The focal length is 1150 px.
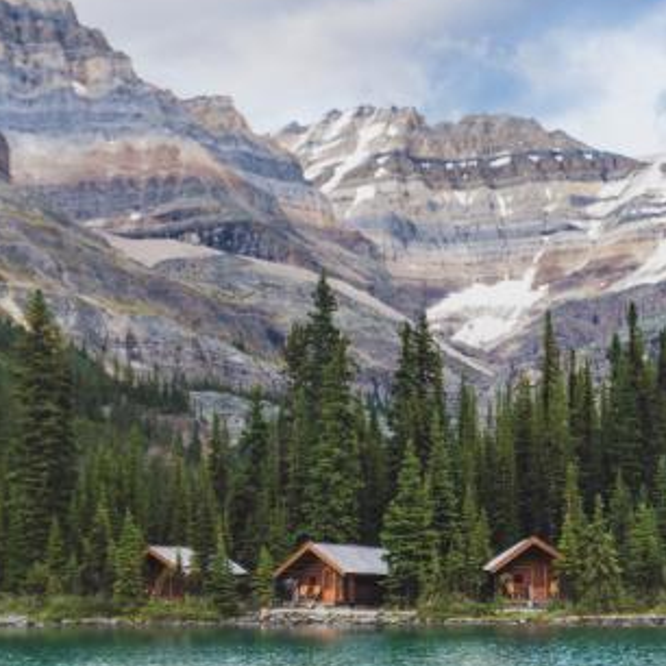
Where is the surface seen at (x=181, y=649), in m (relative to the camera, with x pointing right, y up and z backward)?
(-7.65, -16.07, -57.11)

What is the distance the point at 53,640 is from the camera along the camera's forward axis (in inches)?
2592

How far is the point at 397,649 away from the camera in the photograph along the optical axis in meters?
55.4

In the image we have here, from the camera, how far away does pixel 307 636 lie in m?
68.0

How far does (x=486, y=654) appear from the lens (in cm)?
5057

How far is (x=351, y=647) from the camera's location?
189 feet

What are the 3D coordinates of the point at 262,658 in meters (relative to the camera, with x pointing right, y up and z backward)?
(-3.20, -14.79, -51.17)

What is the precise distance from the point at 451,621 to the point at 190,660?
32650 mm

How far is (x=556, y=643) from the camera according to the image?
56853mm

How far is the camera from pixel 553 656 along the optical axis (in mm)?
48446

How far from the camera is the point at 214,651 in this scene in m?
55.6

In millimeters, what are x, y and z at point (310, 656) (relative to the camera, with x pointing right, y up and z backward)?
(-1050, -14906, -51933)

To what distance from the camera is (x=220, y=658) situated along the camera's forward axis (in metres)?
51.2
